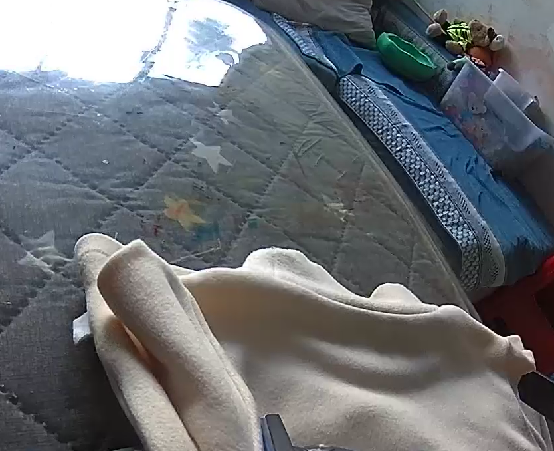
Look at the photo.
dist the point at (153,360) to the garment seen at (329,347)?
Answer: 88mm.
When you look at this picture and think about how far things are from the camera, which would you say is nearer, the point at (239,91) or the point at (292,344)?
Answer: The point at (292,344).
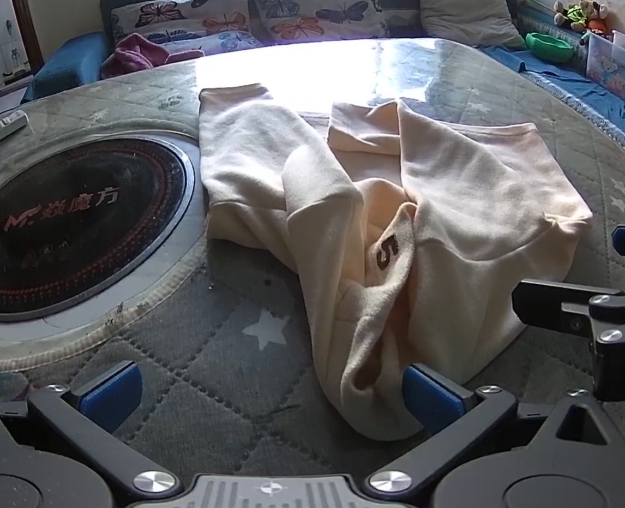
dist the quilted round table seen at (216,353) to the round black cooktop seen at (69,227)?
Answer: 172mm.
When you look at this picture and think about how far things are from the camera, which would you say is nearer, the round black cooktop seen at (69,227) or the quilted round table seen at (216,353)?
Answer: The quilted round table.
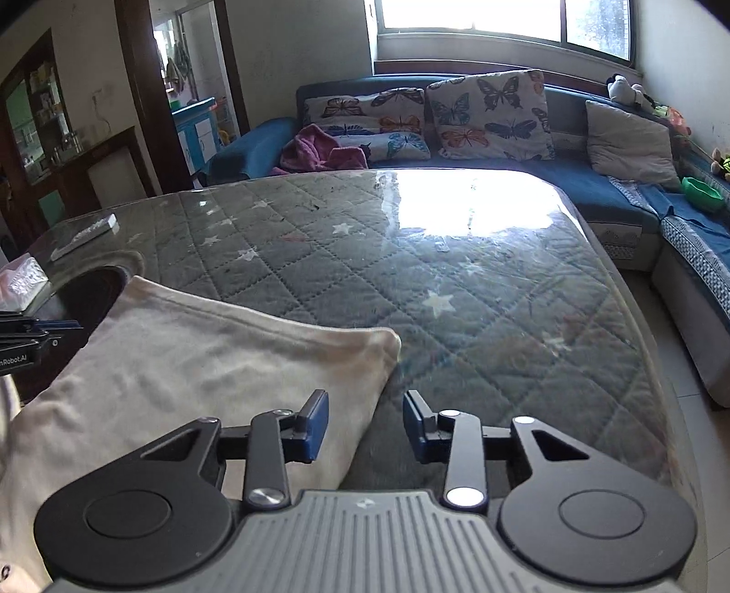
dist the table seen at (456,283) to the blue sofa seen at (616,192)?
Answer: 1401mm.
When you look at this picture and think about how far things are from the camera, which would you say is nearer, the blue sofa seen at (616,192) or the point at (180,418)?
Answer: The point at (180,418).
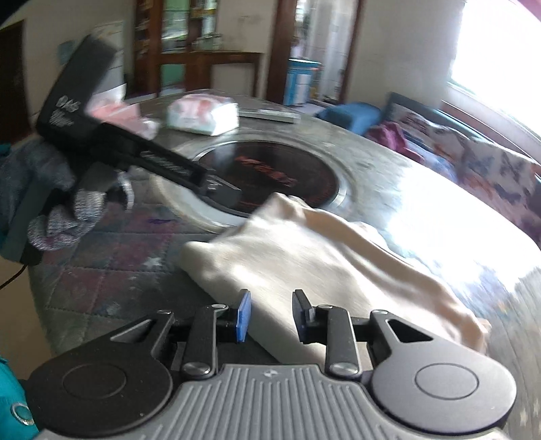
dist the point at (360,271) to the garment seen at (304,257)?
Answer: 53mm.
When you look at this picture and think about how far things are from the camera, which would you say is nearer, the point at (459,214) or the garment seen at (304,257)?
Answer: The garment seen at (304,257).
